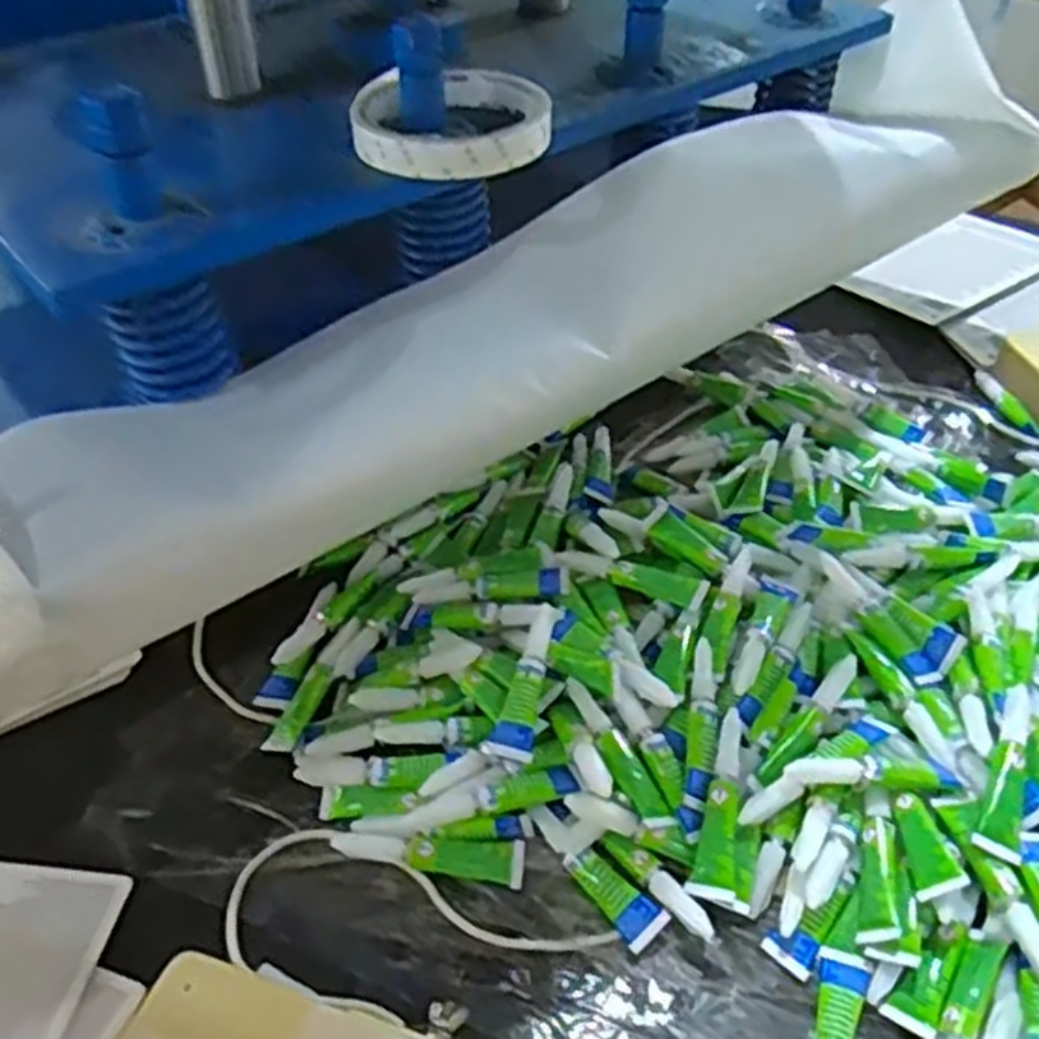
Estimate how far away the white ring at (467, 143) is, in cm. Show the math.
Edges: (349, 123), (552, 126)
Physical size ≈ 9.2 cm
Size in the image = √((552 - 349)² + (126 - 123)²) = 203 px
Focal length ≈ 990 px
Depth = focal length · physical size / size in the image = 990 · 9.2 / 203 = 44.9 cm
